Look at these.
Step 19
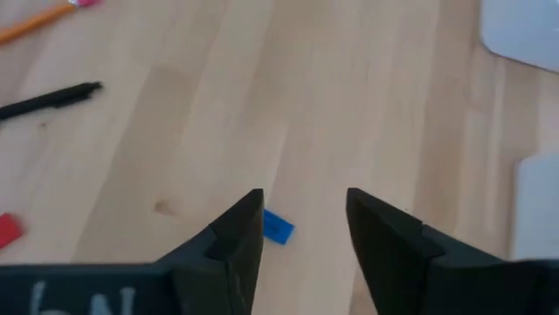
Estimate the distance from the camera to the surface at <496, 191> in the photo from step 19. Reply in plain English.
The surface at <496, 191> in the photo from step 19 sits 0.300 m from the camera.
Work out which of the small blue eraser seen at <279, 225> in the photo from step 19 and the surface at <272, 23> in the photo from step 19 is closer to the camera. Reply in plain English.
Of the surface at <272, 23> in the photo from step 19 and the small blue eraser seen at <279, 225> in the photo from step 19, the one nearer the lens is the small blue eraser seen at <279, 225> in the photo from step 19.
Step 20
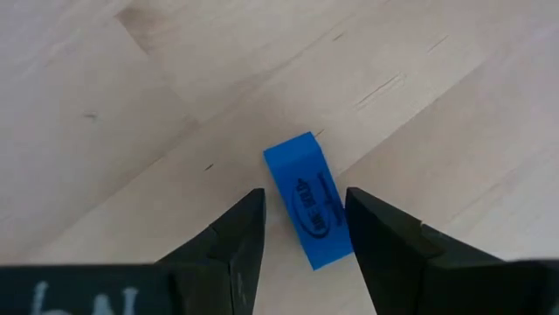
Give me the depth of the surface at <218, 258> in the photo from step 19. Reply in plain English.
The surface at <218, 258> in the photo from step 19 appears at a camera distance of 0.060 m.
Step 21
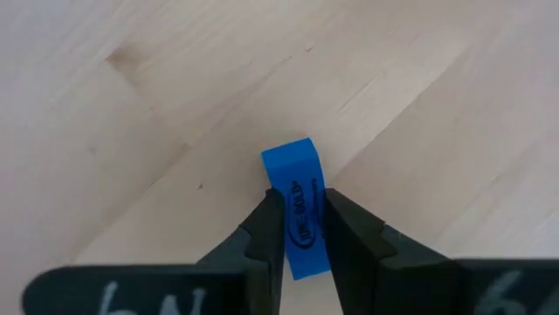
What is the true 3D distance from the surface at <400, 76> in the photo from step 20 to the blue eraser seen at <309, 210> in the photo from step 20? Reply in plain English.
The real-world distance between the surface at <400, 76> in the photo from step 20 and the blue eraser seen at <309, 210> in the photo from step 20 is approximately 0.063 m.
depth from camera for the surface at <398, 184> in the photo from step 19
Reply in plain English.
The scene depth at the surface at <398, 184> in the photo from step 19 is 0.283 m.
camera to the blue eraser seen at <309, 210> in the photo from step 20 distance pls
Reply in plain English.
By my estimate, the blue eraser seen at <309, 210> in the photo from step 20 is 0.104 m from the camera.
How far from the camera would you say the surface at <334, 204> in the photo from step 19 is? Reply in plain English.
Seen from the camera, the surface at <334, 204> in the photo from step 19 lies at a depth of 0.267 m.
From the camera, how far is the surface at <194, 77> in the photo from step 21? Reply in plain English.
The photo places the surface at <194, 77> in the photo from step 21 at a depth of 0.102 m.
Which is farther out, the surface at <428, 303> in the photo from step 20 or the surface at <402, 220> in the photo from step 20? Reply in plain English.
From the camera's viewpoint, the farther of the surface at <428, 303> in the photo from step 20 and the surface at <402, 220> in the photo from step 20 is the surface at <402, 220> in the photo from step 20.
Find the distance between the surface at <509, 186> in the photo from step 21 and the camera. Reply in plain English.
The surface at <509, 186> in the photo from step 21 lies at roughly 0.107 m from the camera.
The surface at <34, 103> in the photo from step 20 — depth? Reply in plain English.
The distance between the lens and the surface at <34, 103> in the photo from step 20 is 0.095 m.
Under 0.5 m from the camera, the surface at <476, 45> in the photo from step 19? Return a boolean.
true
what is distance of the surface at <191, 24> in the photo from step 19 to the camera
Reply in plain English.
By my estimate, the surface at <191, 24> in the photo from step 19 is 0.286 m from the camera.
